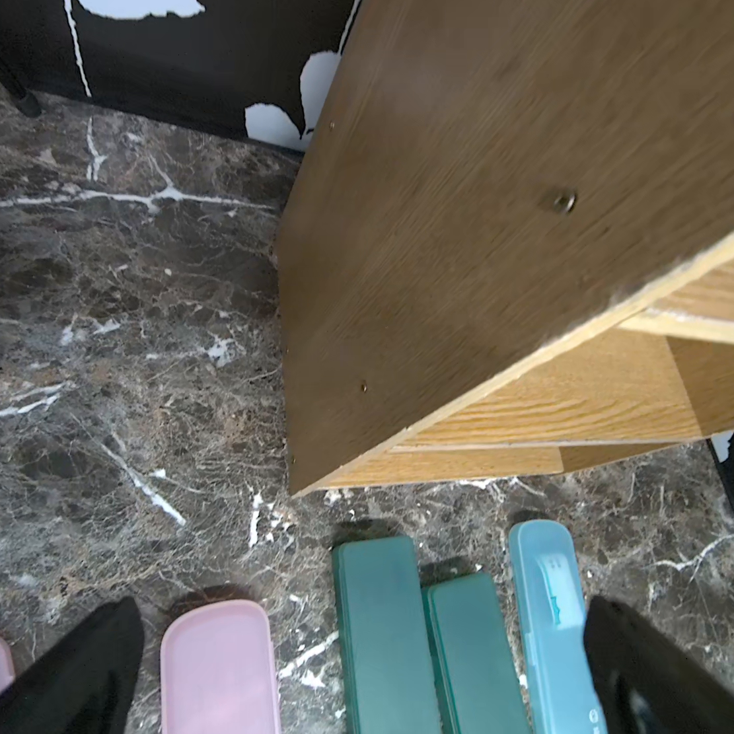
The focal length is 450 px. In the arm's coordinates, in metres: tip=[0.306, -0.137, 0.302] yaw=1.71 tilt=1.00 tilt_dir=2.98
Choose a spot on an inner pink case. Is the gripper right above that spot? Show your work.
Inner pink case: at (221, 708)
Going straight down, the gripper lands at: (207, 614)
Gap right in the picture: about 0.017 m
Gap up in the picture: about -0.053 m
Picture right, in the arm's axes = (cos(yaw), sin(yaw)) = (cos(1.71), sin(1.71)) = (-0.139, 0.990)
Picture up, in the arm's axes = (-sin(yaw), cos(yaw)) = (-0.990, -0.139)
Move = gap right * picture right + gap up * picture up = 0.017 * (-0.139, 0.990) + (-0.053) * (-0.990, -0.139) = (0.050, 0.024) m
Target = tip + move = (0.306, -0.137) + (0.050, 0.024) = (0.356, -0.113) m
Distance to move = sqrt(0.050^2 + 0.024^2) = 0.055 m
Lined up (within 0.02 m)? 0.055 >= 0.02, so no
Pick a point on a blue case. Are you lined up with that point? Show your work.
Blue case: at (569, 725)
Going straight down, the gripper lands at: (207, 614)
Gap right in the picture: about 0.317 m
Gap up in the picture: about -0.083 m
Picture right, in the arm's axes = (cos(yaw), sin(yaw)) = (cos(1.71), sin(1.71)) = (-0.139, 0.990)
Picture up, in the arm's axes = (-sin(yaw), cos(yaw)) = (-0.990, -0.139)
Move = gap right * picture right + gap up * picture up = 0.317 * (-0.139, 0.990) + (-0.083) * (-0.990, -0.139) = (0.038, 0.325) m
Target = tip + move = (0.306, -0.137) + (0.038, 0.325) = (0.344, 0.188) m
Distance to move = sqrt(0.038^2 + 0.325^2) = 0.327 m
Lined up (within 0.02 m)? 0.327 >= 0.02, so no
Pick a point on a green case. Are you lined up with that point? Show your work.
Green case: at (477, 681)
Going straight down, the gripper lands at: (207, 614)
Gap right in the picture: about 0.218 m
Gap up in the picture: about -0.047 m
Picture right, in the arm's axes = (cos(yaw), sin(yaw)) = (cos(1.71), sin(1.71)) = (-0.139, 0.990)
Picture up, in the arm's axes = (-sin(yaw), cos(yaw)) = (-0.990, -0.139)
Move = gap right * picture right + gap up * picture up = 0.218 * (-0.139, 0.990) + (-0.047) * (-0.990, -0.139) = (0.016, 0.222) m
Target = tip + move = (0.306, -0.137) + (0.016, 0.222) = (0.322, 0.085) m
Distance to move = sqrt(0.016^2 + 0.222^2) = 0.223 m
Lined up (within 0.02 m)? 0.223 >= 0.02, so no
